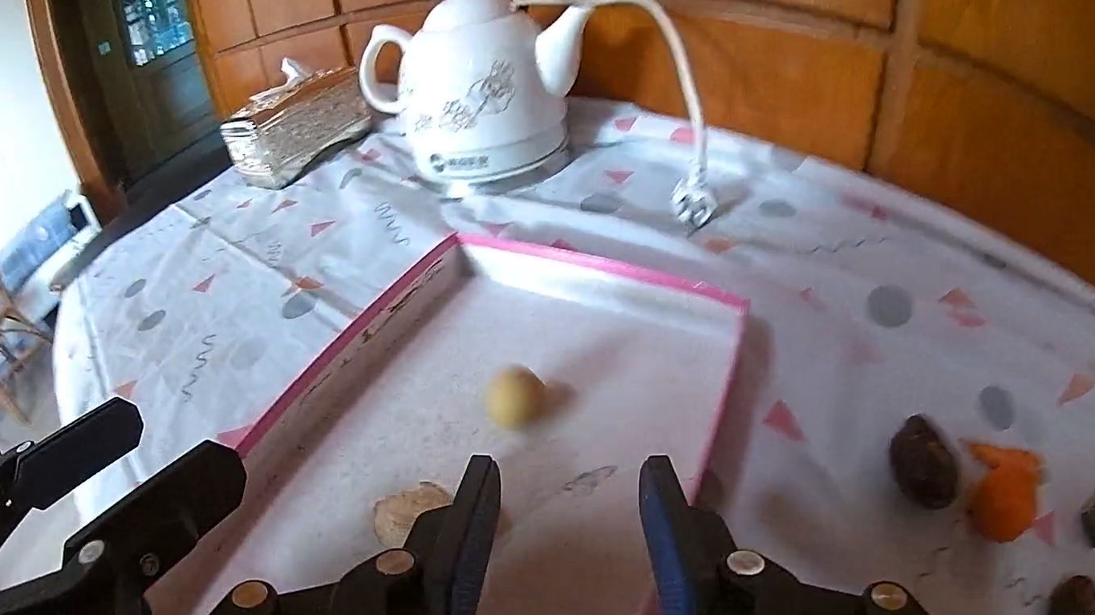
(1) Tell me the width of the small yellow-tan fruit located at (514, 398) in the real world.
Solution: 0.027m
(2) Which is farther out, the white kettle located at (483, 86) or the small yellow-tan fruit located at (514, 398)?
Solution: the white kettle
